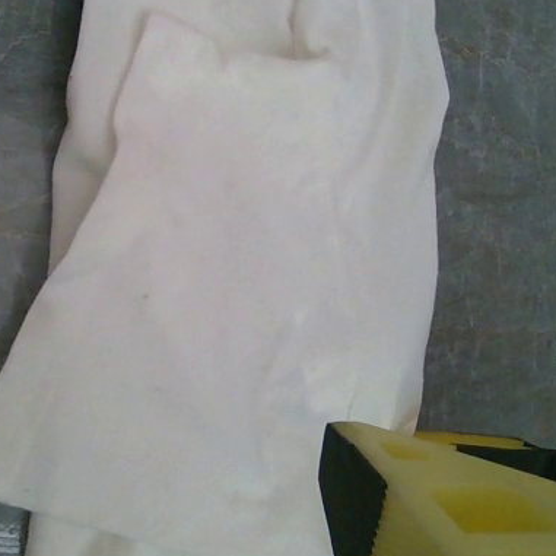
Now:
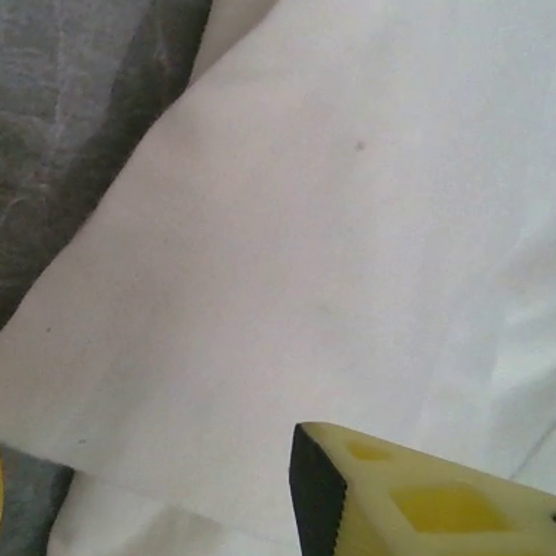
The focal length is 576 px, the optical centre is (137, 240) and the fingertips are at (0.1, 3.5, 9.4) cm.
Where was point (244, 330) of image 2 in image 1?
[111, 409]
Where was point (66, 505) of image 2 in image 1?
[28, 543]
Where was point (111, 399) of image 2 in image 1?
[37, 462]
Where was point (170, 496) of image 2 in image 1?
[92, 526]
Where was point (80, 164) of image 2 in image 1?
out of view
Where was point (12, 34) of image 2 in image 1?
out of view
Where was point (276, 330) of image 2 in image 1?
[132, 406]
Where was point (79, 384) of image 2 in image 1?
[12, 454]
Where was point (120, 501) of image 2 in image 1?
[62, 532]
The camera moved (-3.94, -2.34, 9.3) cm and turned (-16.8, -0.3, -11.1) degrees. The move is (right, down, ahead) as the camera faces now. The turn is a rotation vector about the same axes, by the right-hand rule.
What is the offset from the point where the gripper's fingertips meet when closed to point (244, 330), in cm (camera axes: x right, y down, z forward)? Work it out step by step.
In image 1: (111, 409)
Lens distortion: small
Without the rotation = (111, 409) rotated by (16.8, 0.3, 11.1) degrees = (100, 229)
Disparity in x = 100 - 244 = -144 px
Pixels from centre = 100 - 137 = -37 px
Depth = (focal length * move right - pixels from centre * move ahead) / disparity = (576 * (-3.94) - (-37) * 9.3) / (-144) = (-2269.44 - (-344.1)) / (-144) = -1925.34 / (-144) = 13.4 cm
Right of the camera = (x - centre x) * depth / focal length = (244 - 137) * 13.4 / 576 = 2.5 cm
Down from the camera = (y - centre y) * depth / focal length = (330 - 240) * 13.4 / 576 = 2.1 cm
Offset = (right, down, depth) - fingertips = (2.5, 2.1, 13.4) - (0.1, 3.5, 9.4) = (2.4, -1.4, 4.0) cm
Between the fingers? no
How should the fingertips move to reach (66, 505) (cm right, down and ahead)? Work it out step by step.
In image 1: (28, 543)
Lens distortion: small
Without the rotation = (28, 543) rotated by (16.8, 0.3, 11.1) degrees = (6, 329)
Disparity in y = 329 - 505 = -176 px
Pixels from centre = 329 - 240 = 89 px
Depth = (focal length * move down - pixels from centre * move ahead) / disparity = (576 * (-2.34) - 89 * 9.3) / (-176) = (-1347.84 - 827.7) / (-176) = -2175.54 / (-176) = 12.4 cm
Right of the camera = (x - centre x) * depth / focal length = (66 - 137) * 12.4 / 576 = -1.5 cm
Down from the camera = (y - centre y) * depth / focal length = (505 - 240) * 12.4 / 576 = 5.7 cm
Offset = (right, down, depth) - fingertips = (-1.5, 5.7, 12.4) - (0.1, 3.5, 9.4) = (-1.6, 2.2, 3.0) cm
Between the fingers? no
